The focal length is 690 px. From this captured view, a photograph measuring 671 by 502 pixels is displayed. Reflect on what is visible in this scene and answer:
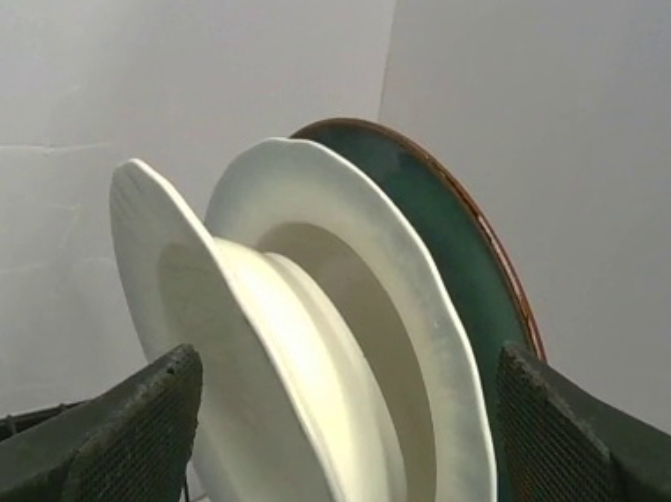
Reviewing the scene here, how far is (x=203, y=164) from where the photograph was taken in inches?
20.55

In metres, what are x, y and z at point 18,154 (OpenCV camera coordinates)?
(-0.192, -0.058, 0.423)

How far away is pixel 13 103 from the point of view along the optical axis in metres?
0.41

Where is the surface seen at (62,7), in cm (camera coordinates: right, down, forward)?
(-16.0, -14.3, 41.3)

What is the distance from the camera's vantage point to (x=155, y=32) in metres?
0.46

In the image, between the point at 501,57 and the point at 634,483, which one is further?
the point at 501,57

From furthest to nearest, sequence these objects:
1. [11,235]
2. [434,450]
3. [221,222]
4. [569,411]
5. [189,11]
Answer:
[189,11] → [11,235] → [221,222] → [434,450] → [569,411]

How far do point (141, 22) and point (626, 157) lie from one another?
340 millimetres

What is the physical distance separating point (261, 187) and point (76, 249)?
0.842 ft

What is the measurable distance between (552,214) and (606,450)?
1.537ft

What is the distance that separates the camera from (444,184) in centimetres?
21.5

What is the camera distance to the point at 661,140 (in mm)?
463

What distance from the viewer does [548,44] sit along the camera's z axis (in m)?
0.51

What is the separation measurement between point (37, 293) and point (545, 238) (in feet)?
1.22

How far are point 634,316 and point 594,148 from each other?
126mm

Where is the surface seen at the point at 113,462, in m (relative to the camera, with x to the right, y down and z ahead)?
(-0.031, 0.029, 0.096)

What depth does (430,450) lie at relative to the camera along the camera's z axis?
0.20 meters

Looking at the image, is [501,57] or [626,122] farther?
[501,57]

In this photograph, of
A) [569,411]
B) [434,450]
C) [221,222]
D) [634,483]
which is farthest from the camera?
[221,222]

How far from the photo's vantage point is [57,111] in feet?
1.42

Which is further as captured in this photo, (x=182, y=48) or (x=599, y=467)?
(x=182, y=48)

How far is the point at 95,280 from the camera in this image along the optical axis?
1.616 feet

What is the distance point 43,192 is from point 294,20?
226 millimetres
